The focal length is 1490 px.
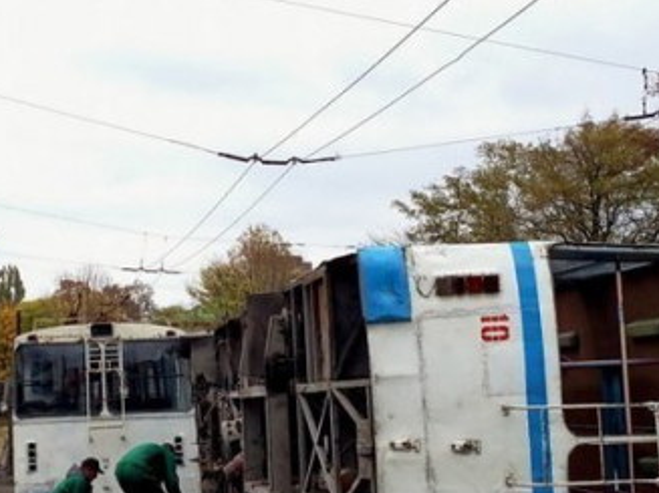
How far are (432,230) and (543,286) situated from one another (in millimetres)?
43527

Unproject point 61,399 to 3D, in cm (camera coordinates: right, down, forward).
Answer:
(-356, 203, 1972)

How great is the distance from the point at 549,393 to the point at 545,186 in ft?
131

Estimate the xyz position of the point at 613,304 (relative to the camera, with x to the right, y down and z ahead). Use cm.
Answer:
(203, 42, 1083)

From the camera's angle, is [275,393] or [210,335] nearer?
[275,393]

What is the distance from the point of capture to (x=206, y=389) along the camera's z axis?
16896 millimetres

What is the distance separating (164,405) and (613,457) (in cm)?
1020

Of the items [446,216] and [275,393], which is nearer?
[275,393]

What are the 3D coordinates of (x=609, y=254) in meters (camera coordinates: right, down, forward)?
(1.72, 0.05, 9.29)

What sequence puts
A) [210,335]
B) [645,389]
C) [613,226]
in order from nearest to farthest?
[645,389], [210,335], [613,226]

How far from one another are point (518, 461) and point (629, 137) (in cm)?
3726

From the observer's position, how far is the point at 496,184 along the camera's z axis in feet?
166

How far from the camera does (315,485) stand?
34.5 feet

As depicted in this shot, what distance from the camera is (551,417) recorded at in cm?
898

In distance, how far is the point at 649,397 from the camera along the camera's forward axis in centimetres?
1048

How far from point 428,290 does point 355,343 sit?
123 cm

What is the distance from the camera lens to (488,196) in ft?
166

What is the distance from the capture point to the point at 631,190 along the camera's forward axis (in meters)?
47.0

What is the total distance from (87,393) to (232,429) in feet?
17.2

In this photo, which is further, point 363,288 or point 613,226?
point 613,226

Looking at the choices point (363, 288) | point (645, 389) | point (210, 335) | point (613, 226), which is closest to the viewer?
point (363, 288)

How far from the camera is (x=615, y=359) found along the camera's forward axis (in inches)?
412

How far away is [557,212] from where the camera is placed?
161 ft
